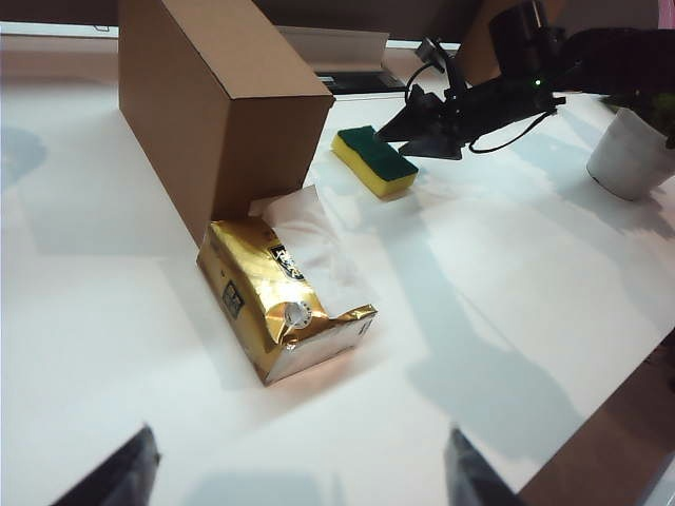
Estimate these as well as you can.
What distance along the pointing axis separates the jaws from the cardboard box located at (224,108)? It's 28.4 cm.
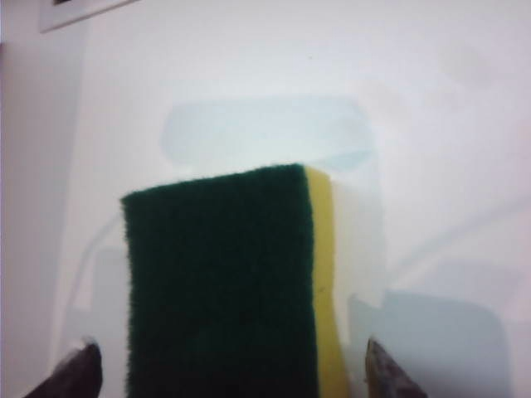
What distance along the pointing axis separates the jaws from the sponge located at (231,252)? It's 2.9 cm.
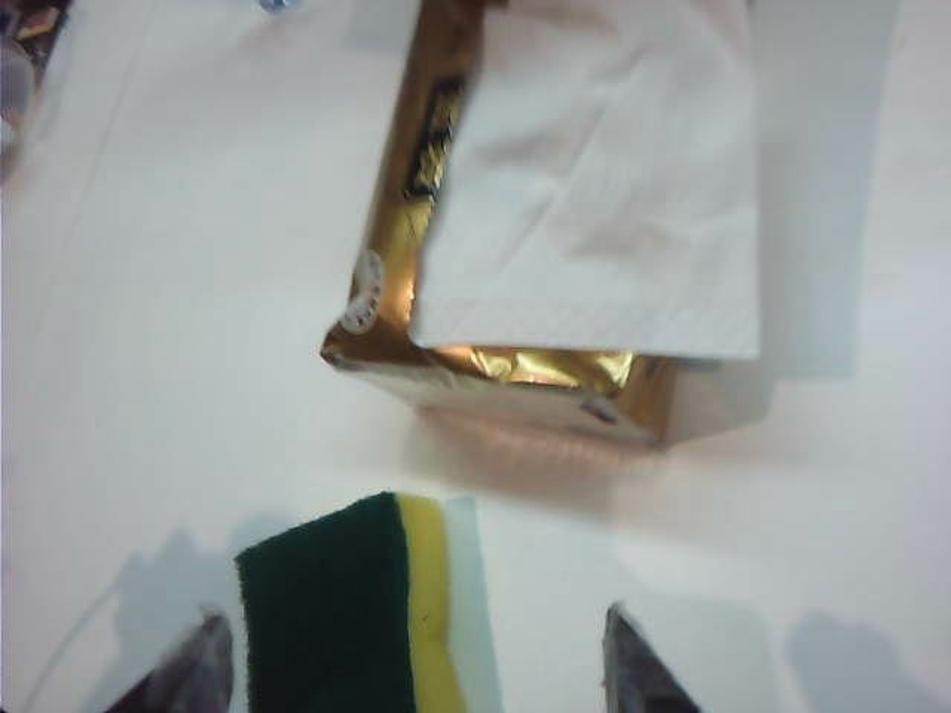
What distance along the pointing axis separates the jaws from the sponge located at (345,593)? It's 7.8 cm.
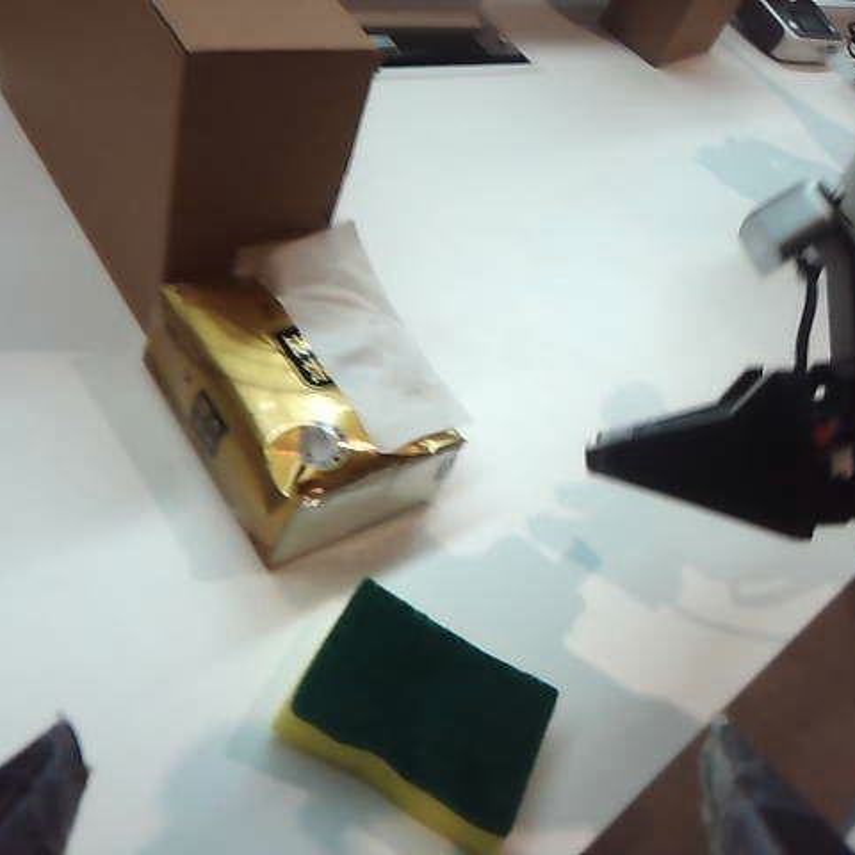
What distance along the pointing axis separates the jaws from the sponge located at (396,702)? It's 16.9 cm.
